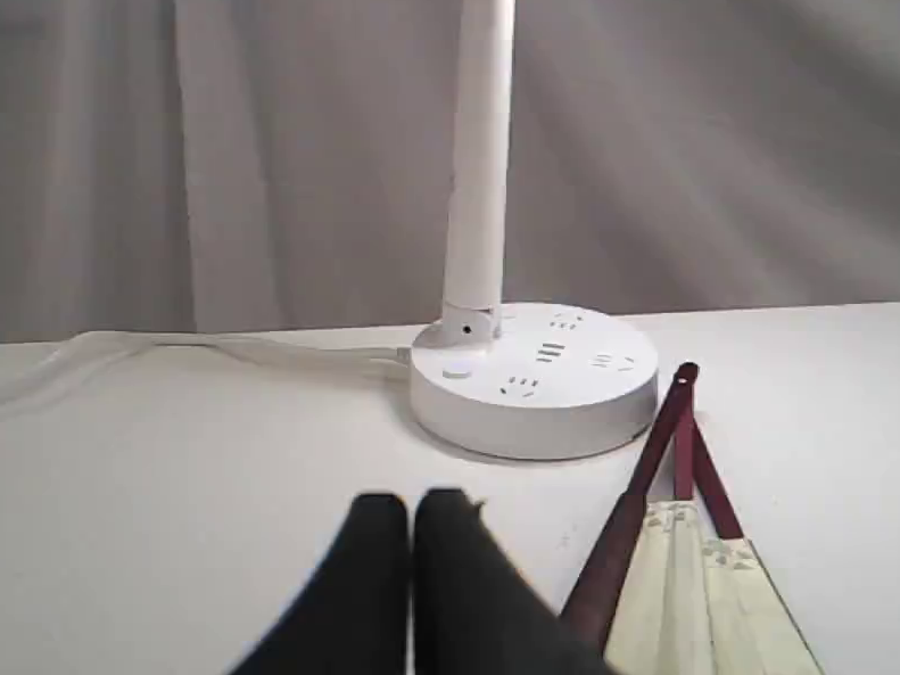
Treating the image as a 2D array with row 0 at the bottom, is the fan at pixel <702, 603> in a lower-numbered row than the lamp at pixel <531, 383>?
yes
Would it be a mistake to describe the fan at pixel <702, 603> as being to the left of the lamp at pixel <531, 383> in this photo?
yes
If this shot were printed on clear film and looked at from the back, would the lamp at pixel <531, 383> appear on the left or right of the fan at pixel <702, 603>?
right
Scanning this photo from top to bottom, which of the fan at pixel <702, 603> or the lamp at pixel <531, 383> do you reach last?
the fan
